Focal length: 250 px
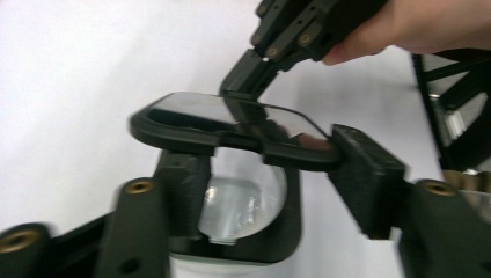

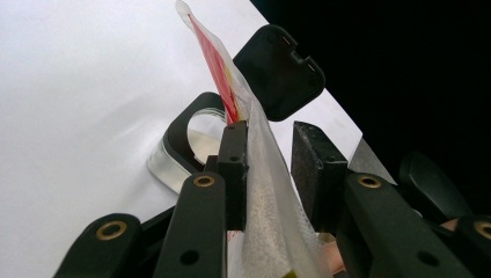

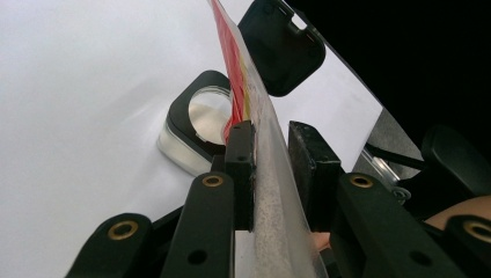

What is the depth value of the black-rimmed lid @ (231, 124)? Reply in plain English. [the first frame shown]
The depth is 89 millimetres.
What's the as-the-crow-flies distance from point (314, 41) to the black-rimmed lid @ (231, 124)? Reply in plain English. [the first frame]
approx 87 millimetres
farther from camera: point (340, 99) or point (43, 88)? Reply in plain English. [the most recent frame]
Point (340, 99) lies farther out.
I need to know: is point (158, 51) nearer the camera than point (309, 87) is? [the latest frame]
yes
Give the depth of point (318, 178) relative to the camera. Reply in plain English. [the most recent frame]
Around 80 millimetres.
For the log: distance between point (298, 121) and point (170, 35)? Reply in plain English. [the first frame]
I'd say 237 millimetres.
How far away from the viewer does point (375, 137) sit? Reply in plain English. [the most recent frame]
Looks like 1445 millimetres.
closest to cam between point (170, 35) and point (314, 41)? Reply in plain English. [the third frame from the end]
That would be point (314, 41).
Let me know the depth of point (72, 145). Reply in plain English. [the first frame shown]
I'd say 208 millimetres.
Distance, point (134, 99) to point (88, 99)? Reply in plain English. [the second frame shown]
roughly 44 millimetres
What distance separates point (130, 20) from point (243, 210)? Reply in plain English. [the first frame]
Approximately 257 millimetres.
